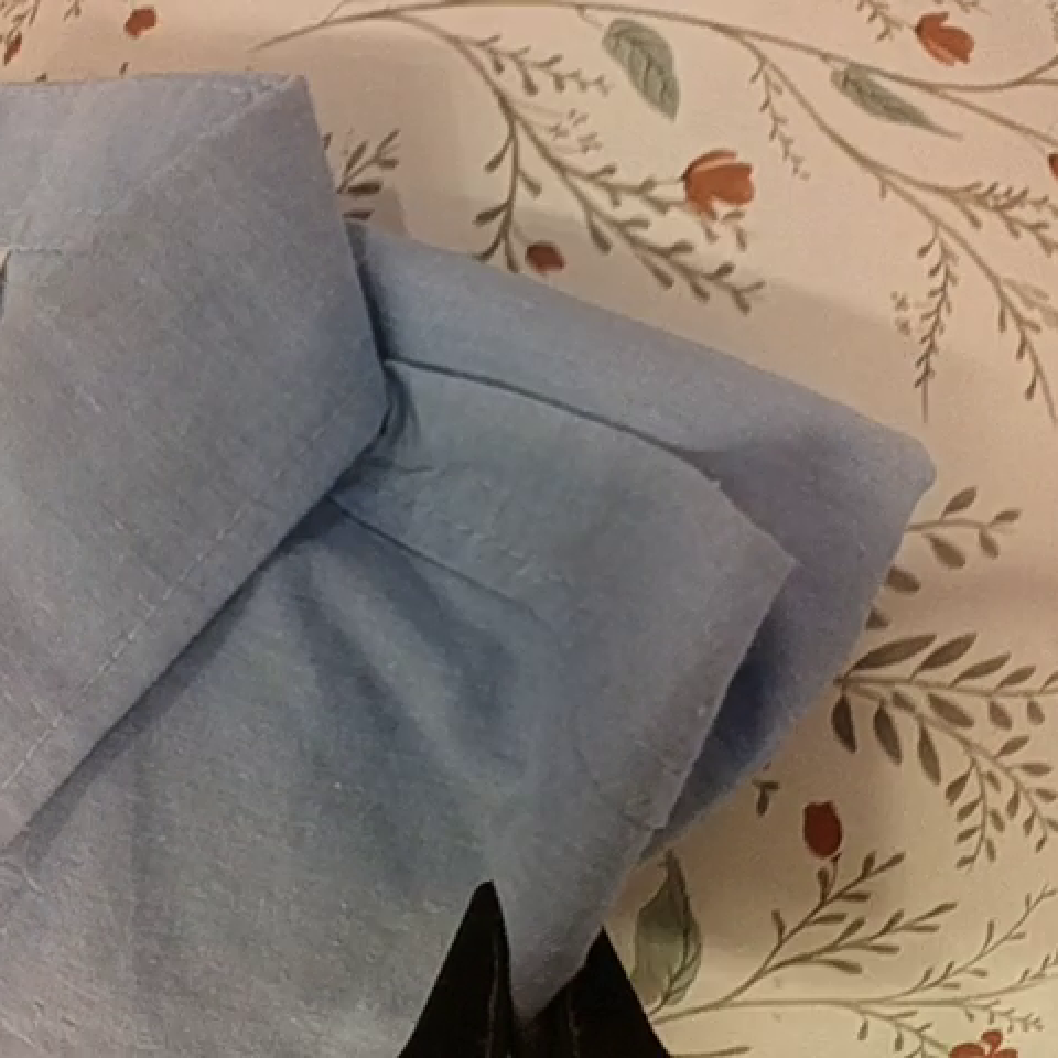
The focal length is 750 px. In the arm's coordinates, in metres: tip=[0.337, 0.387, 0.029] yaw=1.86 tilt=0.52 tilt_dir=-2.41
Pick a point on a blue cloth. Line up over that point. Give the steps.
Blue cloth: pixel (311, 578)
Where the gripper would land: (559, 853)
Error right in the image ≈ -0.027 m
Error up in the image ≈ 0.047 m
Image right, in the arm's axes = (cos(yaw), sin(yaw)) = (cos(1.86), sin(1.86)) = (-0.285, 0.958)
Image up, in the arm's axes = (-sin(yaw), cos(yaw)) = (-0.958, -0.285)
Move = error right × image right + error up × image up = -0.027 × (-0.285, 0.958) + 0.047 × (-0.958, -0.285) = (-0.037, -0.039) m
Target = tip + move = (0.337, 0.387) + (-0.037, -0.039) = (0.300, 0.348) m
Distance to move = √((-0.037)² + (-0.039)²) = 0.054 m
Lined up before moving (within 0.02 m)? 0.054 ≥ 0.02, so no
